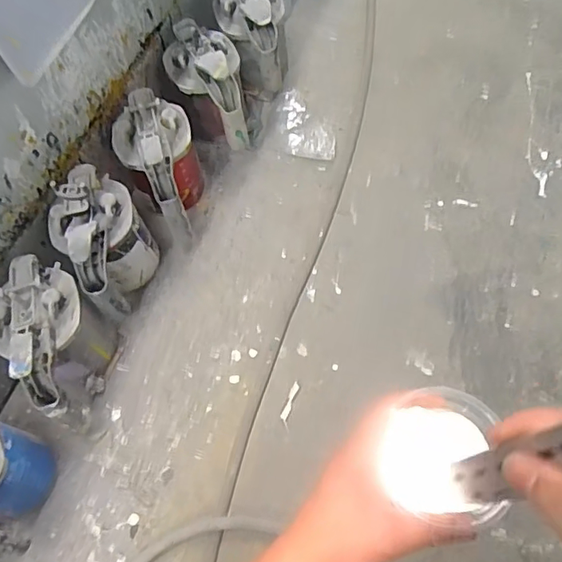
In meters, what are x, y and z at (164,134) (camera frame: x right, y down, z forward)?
(-0.161, -0.202, 0.722)

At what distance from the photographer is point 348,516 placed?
0.34 meters

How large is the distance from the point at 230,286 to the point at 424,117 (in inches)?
17.14

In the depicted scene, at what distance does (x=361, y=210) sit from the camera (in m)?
0.81

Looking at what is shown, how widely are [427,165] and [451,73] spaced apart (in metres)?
0.21

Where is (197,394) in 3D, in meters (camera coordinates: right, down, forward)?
(-0.112, 0.153, 0.707)

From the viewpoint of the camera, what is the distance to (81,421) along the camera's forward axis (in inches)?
25.47

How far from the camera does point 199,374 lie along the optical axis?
2.361 feet

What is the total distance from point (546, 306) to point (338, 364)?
0.976 ft

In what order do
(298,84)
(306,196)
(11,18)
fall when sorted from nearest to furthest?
(11,18)
(306,196)
(298,84)

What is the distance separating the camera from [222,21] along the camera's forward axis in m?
0.84

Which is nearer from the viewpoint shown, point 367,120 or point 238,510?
point 238,510

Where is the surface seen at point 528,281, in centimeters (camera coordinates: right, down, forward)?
(34.9, 0.1, 74.1)

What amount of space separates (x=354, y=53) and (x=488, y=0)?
29.5 cm

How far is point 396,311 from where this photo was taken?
2.430 feet

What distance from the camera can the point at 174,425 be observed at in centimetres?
69.2

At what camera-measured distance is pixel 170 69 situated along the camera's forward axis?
31.22 inches

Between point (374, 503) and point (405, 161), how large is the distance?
0.62 m

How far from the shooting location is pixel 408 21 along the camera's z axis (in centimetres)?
98.8

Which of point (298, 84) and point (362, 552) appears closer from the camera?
point (362, 552)

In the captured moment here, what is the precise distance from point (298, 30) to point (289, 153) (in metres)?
0.30

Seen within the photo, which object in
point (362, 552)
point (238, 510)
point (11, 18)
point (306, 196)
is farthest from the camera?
point (306, 196)

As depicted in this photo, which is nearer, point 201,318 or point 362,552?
point 362,552
